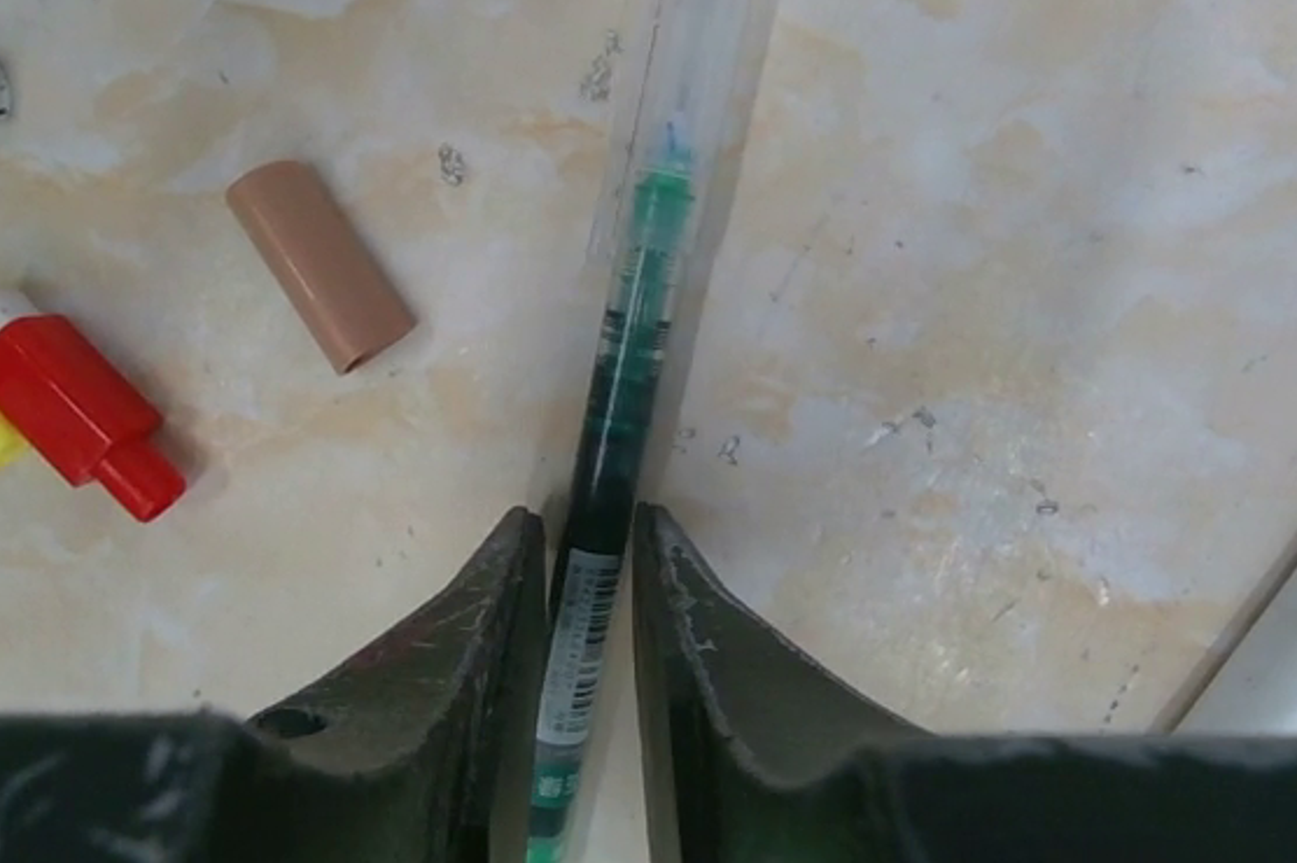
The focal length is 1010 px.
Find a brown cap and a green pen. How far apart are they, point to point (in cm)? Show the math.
Brown cap: pixel (320, 264), depth ≈ 14.2 cm
Green pen: pixel (638, 327), depth ≈ 14.0 cm
Difference in the image plane ≈ 4.5 cm
Depth difference = 14.2 - 14.0 = 0.2 cm
Total distance = sqrt(difference in the image plane^2 + depth difference^2) = sqrt(4.5^2 + 0.2^2) = 4.5 cm
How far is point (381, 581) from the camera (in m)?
0.156
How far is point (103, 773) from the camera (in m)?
0.033
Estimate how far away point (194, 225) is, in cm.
15.1
